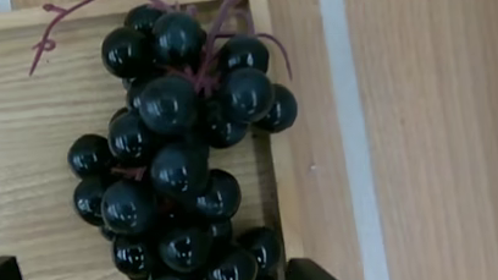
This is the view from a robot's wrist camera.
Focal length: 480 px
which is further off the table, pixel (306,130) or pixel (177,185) It's pixel (177,185).
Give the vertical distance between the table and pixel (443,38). It's 0.000 m up.
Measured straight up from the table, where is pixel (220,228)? It's 0.045 m up.
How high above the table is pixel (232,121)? It's 0.051 m up.
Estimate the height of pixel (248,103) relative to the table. Its height is 0.058 m.
